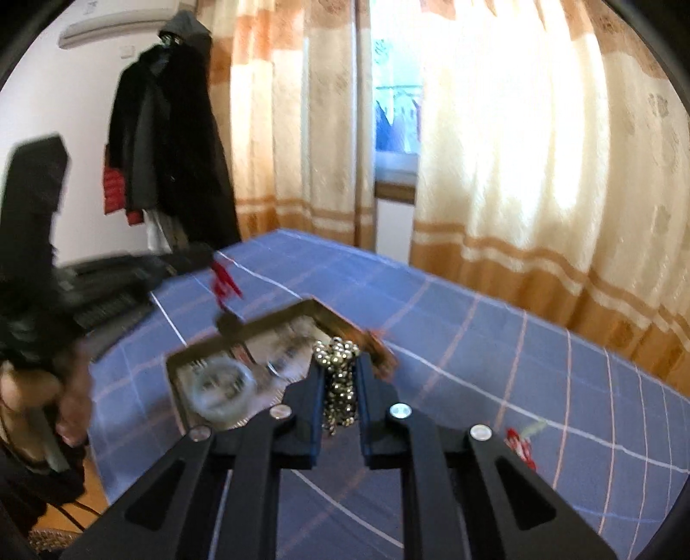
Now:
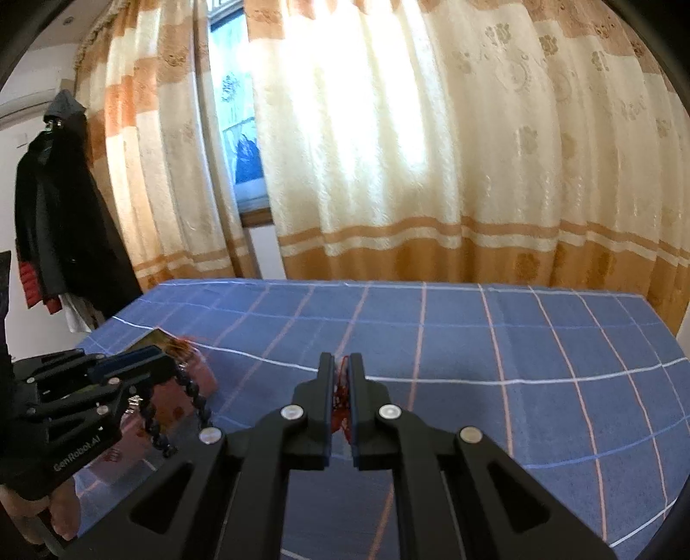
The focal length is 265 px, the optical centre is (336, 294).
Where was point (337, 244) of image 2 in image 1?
[477, 250]
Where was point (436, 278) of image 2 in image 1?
[544, 315]
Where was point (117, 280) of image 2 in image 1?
[217, 209]
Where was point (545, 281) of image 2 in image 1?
[629, 354]
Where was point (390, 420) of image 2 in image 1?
on the gripper
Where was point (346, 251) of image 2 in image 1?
[481, 260]
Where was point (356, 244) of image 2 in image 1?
[490, 256]
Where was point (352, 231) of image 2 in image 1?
[491, 242]
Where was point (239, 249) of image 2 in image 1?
[365, 217]
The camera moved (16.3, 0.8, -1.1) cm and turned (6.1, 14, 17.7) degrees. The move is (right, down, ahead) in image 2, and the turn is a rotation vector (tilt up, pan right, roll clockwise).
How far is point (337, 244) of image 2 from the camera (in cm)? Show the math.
Match in image 1: (477, 250)
Lens distortion: too large to triangulate
Depth by eye: about 72.0 cm
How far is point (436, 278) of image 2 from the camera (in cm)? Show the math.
Match in image 1: (544, 315)
Lens distortion: too large to triangulate
Depth by eye: about 75.0 cm
